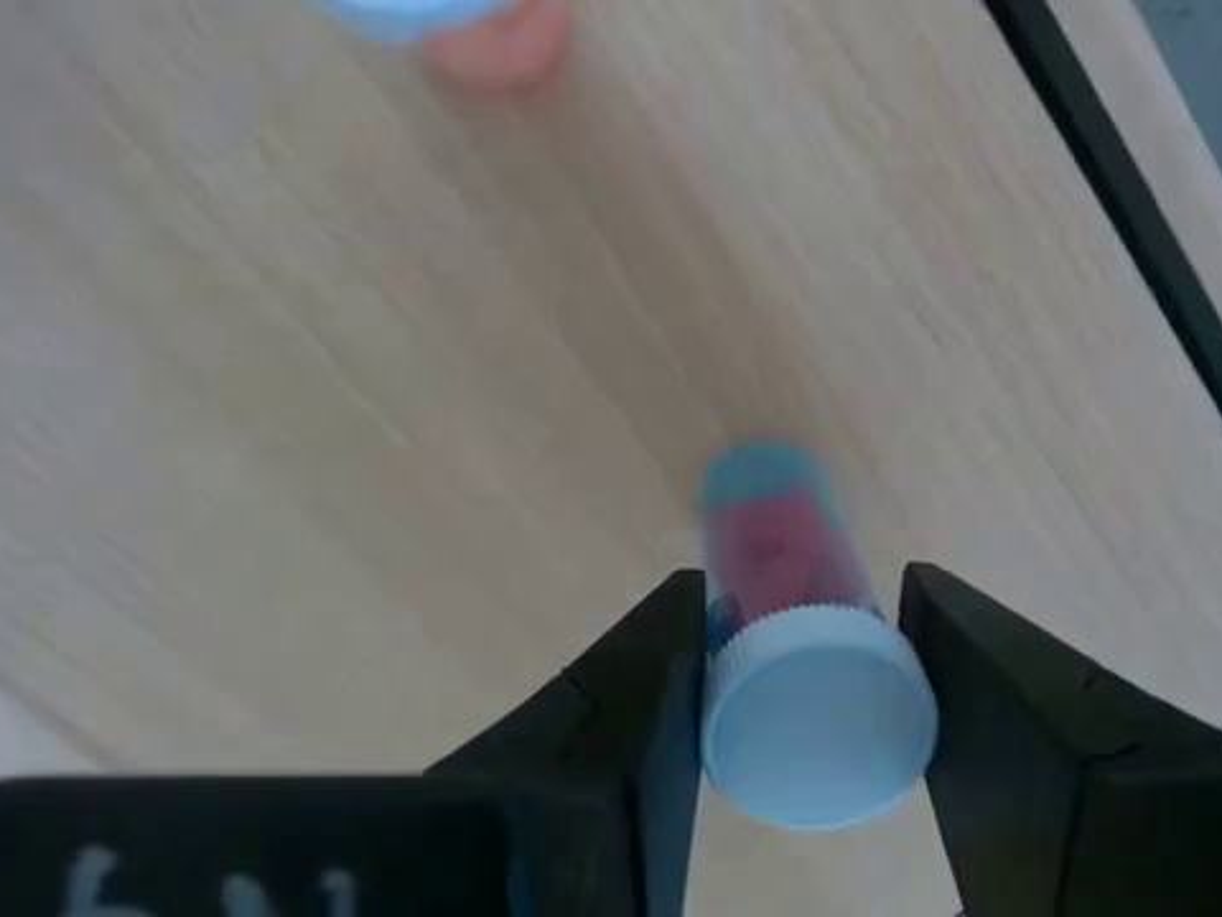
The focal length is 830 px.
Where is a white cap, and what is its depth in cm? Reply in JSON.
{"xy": [818, 704], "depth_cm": 8.5}
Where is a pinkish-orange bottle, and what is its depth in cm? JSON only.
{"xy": [490, 39], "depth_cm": 12.1}
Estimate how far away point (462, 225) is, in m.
0.128
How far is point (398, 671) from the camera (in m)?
0.149
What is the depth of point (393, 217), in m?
0.126
